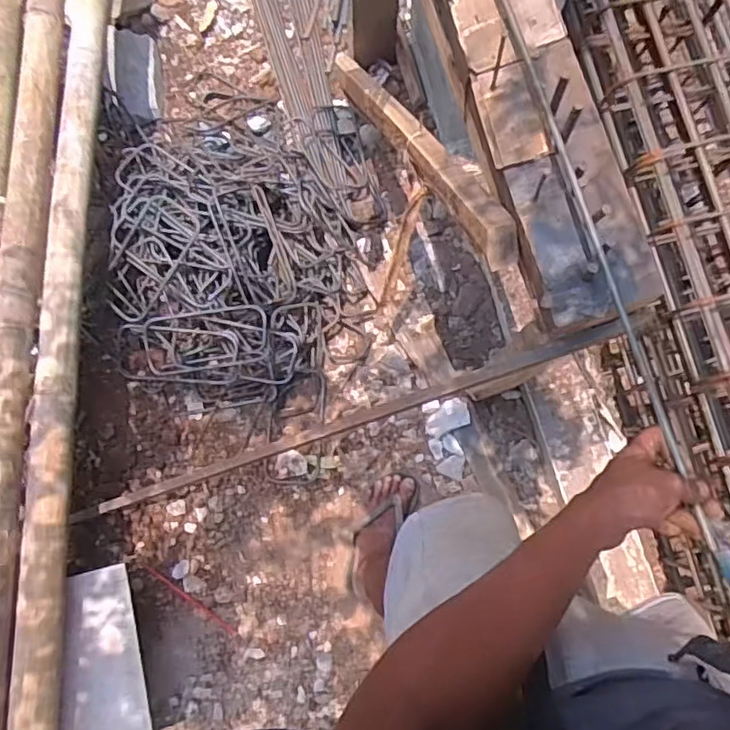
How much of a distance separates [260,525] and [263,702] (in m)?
0.343

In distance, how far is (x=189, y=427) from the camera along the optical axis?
131.6cm

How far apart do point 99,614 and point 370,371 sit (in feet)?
2.301

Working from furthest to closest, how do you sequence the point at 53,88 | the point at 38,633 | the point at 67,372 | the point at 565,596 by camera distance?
the point at 53,88 > the point at 67,372 > the point at 38,633 > the point at 565,596

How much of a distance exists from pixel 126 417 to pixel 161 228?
39.9 centimetres

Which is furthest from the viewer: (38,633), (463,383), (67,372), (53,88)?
(53,88)

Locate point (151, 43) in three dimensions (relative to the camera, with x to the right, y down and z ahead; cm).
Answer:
(-53.5, -80.6, 154.1)

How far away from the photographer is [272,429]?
1352 mm

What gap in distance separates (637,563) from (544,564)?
3.120ft

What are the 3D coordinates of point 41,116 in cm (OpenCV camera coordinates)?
(-62.3, -47.9, 118.2)

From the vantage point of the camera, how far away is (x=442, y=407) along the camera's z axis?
1.329 m

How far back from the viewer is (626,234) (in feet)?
2.177

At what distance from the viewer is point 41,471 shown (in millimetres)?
1013

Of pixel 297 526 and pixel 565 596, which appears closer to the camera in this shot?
pixel 565 596

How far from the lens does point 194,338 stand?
1319mm

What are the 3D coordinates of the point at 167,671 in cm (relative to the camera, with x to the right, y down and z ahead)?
(-37.5, 58.1, 116.4)

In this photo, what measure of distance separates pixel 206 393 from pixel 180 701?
0.601 metres

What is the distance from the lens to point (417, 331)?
138.2 cm

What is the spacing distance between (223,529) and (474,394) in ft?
1.976

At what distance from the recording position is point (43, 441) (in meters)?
1.024

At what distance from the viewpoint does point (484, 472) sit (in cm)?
134.0

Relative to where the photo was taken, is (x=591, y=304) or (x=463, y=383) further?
(x=463, y=383)

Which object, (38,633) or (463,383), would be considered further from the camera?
(38,633)
